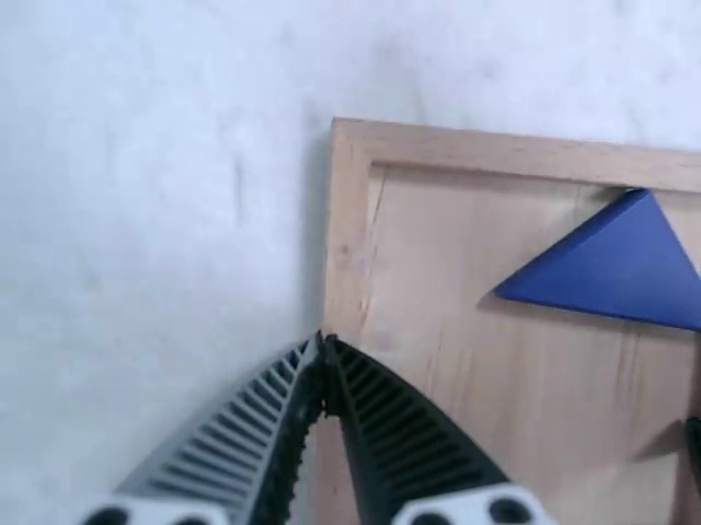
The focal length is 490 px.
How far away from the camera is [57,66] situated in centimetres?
11.8

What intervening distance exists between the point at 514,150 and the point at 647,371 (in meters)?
0.076

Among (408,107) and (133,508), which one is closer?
(133,508)

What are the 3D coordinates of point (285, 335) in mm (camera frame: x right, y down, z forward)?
(-17, 19, 129)

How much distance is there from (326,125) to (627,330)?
0.102 meters

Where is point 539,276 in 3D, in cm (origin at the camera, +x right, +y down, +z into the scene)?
(5.0, 0.3, 13.2)

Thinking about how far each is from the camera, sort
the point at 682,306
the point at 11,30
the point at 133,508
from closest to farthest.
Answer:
the point at 133,508
the point at 11,30
the point at 682,306

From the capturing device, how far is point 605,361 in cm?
14.1

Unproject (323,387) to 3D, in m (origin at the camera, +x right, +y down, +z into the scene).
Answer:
(-0.007, 0.030, 0.119)

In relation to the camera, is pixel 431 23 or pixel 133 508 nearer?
pixel 133 508

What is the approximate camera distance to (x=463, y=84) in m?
0.129

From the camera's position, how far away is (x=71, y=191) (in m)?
0.120

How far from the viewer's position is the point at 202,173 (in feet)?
0.404

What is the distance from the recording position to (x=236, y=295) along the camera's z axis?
0.416 feet

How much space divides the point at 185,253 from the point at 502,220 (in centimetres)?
8.2

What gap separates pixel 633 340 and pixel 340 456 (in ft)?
0.292

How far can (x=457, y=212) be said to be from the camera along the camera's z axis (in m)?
0.129

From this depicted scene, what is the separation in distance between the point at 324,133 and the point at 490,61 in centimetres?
4.7

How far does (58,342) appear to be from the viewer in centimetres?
12.3

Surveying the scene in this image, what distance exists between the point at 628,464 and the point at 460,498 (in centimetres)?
9.7

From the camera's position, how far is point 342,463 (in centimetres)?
13.0

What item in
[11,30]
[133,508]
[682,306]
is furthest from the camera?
[682,306]
